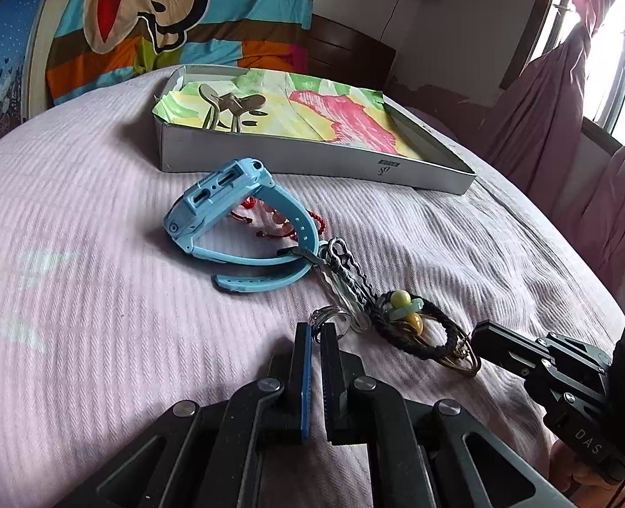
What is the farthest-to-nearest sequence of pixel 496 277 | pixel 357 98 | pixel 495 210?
pixel 357 98, pixel 495 210, pixel 496 277

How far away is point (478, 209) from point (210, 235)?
0.32m

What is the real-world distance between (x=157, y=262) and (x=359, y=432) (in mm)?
97

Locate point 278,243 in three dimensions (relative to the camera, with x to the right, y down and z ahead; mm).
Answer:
(-19, -6, 154)

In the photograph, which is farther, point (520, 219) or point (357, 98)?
point (357, 98)

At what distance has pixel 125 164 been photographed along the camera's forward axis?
0.434 feet

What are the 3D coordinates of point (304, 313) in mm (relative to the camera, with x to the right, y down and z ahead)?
(-4, 29, 133)

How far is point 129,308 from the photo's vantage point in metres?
0.08

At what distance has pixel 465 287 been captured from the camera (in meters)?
0.18

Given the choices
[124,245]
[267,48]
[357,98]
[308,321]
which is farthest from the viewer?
[267,48]

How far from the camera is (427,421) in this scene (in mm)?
64

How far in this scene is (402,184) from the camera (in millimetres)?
257

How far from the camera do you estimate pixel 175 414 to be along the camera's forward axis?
0.199 ft

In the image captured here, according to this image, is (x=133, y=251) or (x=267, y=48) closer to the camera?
(x=133, y=251)

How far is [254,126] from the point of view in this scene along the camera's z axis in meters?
0.25

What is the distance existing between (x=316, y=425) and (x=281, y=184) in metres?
0.15

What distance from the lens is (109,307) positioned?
0.07 metres

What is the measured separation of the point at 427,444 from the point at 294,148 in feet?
0.60

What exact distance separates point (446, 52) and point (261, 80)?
147.5 cm

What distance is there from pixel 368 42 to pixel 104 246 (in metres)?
1.89

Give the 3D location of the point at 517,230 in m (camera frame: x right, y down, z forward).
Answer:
(0.278, -0.035, 0.293)

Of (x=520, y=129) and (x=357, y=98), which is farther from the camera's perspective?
(x=520, y=129)

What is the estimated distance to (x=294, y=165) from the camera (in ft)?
0.64
